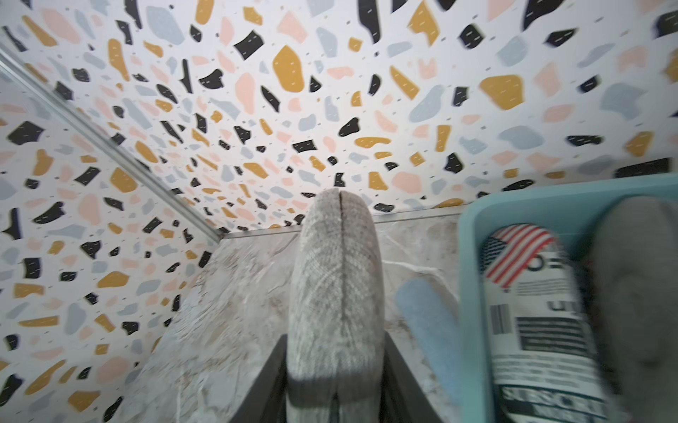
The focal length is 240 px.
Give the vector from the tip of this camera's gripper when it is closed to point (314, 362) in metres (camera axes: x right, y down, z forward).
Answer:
(-0.006, -0.013, -0.031)

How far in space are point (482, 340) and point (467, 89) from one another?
31.3 cm

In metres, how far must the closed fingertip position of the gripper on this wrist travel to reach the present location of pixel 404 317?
0.297

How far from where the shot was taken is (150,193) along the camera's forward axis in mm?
716

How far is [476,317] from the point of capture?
0.592ft

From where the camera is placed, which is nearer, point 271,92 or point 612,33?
point 612,33

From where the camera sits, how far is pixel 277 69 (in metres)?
0.395

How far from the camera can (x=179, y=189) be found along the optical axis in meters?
0.728

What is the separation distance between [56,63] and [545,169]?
964 millimetres

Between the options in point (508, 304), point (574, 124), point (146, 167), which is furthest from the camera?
point (146, 167)

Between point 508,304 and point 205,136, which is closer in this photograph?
point 508,304

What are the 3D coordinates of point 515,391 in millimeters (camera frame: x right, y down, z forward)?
(124, 115, 161)

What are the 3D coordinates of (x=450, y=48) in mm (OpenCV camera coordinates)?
(154, -200, 313)

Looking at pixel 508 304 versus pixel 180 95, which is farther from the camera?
pixel 180 95

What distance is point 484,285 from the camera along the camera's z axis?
218 millimetres

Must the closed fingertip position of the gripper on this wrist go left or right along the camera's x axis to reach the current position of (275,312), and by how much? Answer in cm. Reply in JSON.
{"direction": "left", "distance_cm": 12.5}

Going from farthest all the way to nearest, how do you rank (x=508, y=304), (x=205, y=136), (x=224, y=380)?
(x=205, y=136) → (x=224, y=380) → (x=508, y=304)

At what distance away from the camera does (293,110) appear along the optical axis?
442 millimetres

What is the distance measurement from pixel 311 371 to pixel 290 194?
1.870 feet

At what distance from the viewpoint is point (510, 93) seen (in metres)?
0.331

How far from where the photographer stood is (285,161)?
542 mm

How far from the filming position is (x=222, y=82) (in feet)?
1.435

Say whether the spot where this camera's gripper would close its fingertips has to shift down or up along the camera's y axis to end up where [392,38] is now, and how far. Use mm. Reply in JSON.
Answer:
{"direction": "up", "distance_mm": 269}

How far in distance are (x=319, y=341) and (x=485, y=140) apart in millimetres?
430

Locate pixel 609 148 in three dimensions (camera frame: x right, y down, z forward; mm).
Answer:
(399, -84, 343)

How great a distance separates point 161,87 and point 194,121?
77 mm

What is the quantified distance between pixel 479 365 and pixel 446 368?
5.93 inches
